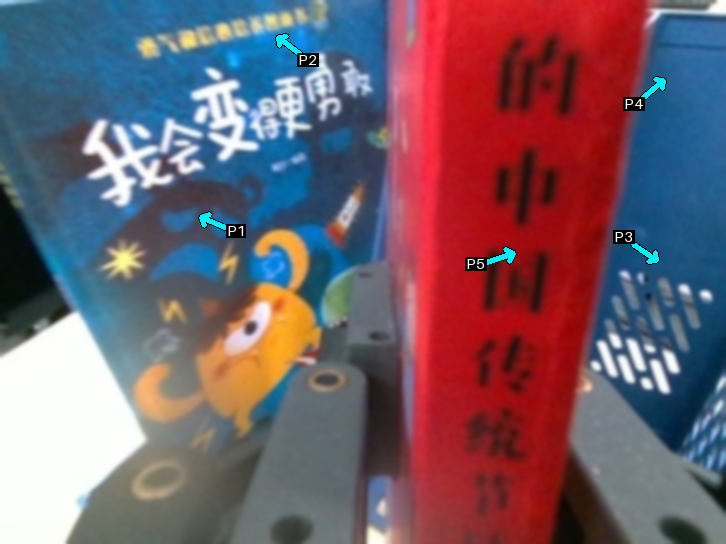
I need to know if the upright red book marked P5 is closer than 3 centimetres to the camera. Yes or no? no
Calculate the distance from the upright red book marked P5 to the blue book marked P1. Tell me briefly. Approximately 21.9 centimetres.
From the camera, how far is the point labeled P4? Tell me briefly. Estimated at 23.5 centimetres.
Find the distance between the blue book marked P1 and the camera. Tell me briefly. Approximately 24.0 centimetres.
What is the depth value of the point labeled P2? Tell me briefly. Around 24.8 centimetres.
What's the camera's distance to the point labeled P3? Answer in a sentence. I'd say 27.7 centimetres.
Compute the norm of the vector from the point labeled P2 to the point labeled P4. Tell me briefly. Roughly 19.0 centimetres.
